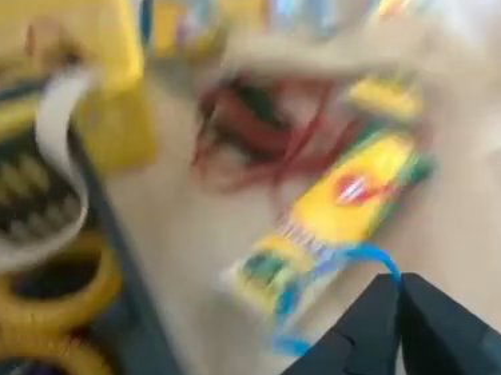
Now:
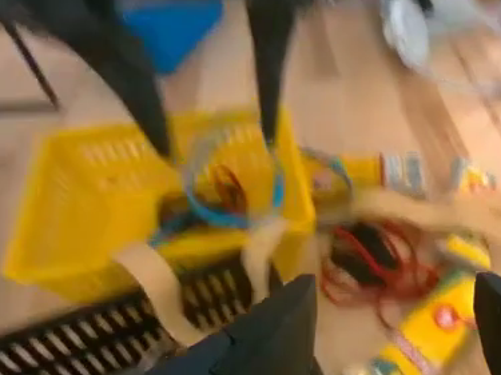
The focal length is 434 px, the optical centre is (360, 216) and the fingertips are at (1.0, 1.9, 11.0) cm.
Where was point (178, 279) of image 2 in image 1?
out of view
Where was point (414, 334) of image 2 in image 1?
[307, 215]
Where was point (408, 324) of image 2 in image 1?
[301, 205]
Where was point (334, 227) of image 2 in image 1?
[207, 88]
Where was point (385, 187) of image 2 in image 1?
[271, 25]
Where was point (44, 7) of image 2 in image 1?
out of view
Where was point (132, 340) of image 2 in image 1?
out of view
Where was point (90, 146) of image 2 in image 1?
out of view
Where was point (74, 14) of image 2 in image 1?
out of view
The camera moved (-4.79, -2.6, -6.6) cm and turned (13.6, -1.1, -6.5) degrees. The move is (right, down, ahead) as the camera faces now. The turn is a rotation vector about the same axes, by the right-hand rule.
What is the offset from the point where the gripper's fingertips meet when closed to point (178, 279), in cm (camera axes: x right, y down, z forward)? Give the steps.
Same point in image 1: out of view, so can't triangulate
Depth ≈ 21.4 cm
Right of the camera = (x - centre x) * depth / focal length = (178 - 360) * 21.4 / 434 = -9.0 cm
Down from the camera = (y - centre y) * depth / focal length = (279 - 216) * 21.4 / 434 = 3.1 cm
From the fingertips = (right, down, depth) - fingertips = (-9.0, 3.1, 21.4) - (1.0, 1.9, 11.0) = (-10.0, 1.2, 10.4) cm
Between the fingers? no
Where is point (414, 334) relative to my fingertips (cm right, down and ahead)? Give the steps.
Same point in image 1: (307, 215)
Lens distortion: small
Corrected for the turn = (307, 215) rotated by (-13.6, 1.1, 6.5) degrees = (309, 314)
Parallax in x = 309 - 414 = -105 px
Pixels from centre = 309 - 360 = -51 px
Depth = (focal length * move right - pixels from centre * move ahead) / parallax = (434 * (-4.79) - (-51) * (-6.6)) / (-105) = (-2078.86 - 336.6) / (-105) = -2415.46 / (-105) = 23.0 cm
Right of the camera = (x - centre x) * depth / focal length = (414 - 360) * 23.0 / 434 = 2.9 cm
Down from the camera = (y - centre y) * depth / focal length = (334 - 216) * 23.0 / 434 = 6.3 cm
From the fingertips = (right, down, depth) - fingertips = (2.9, 6.3, 23.0) - (1.0, 1.9, 11.0) = (1.9, 4.4, 12.0) cm
Between the fingers? no
